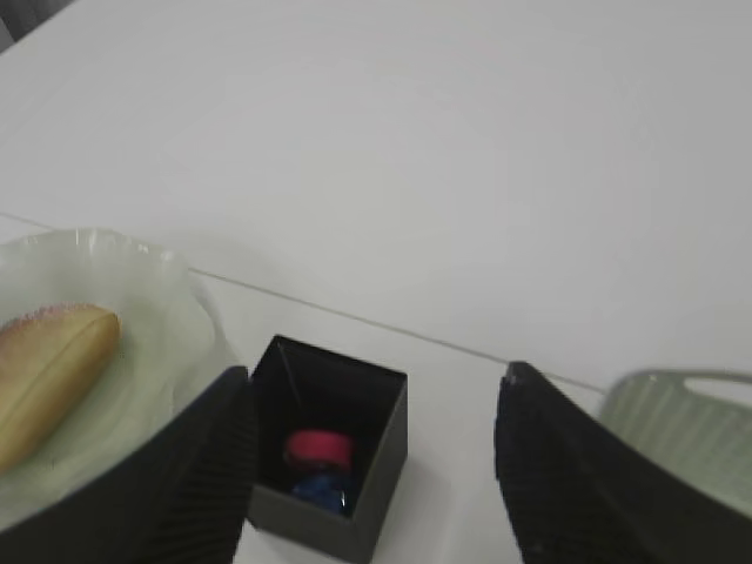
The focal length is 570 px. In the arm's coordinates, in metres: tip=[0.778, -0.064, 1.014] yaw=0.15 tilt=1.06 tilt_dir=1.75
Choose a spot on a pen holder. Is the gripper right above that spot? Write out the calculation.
Pen holder: pixel (329, 464)
Spot straight below the gripper: below the image
Offset right in the image ≈ -0.029 m
Offset up in the image ≈ 0.042 m
Image right, in the arm's axes = (cos(yaw), sin(yaw)) = (cos(0.15), sin(0.15)) = (0.989, 0.149)
Image up, in the arm's axes = (-sin(yaw), cos(yaw)) = (-0.149, 0.989)
Move = offset right × image right + offset up × image up = -0.029 × (0.989, 0.149) + 0.042 × (-0.149, 0.989) = (-0.035, 0.037) m
Target = tip + move = (0.778, -0.064) + (-0.035, 0.037) = (0.743, -0.027) m
Distance to move = √((-0.035)² + 0.037²) = 0.051 m
Lined up (within 0.02 m)? 0.051 ≥ 0.02, so no
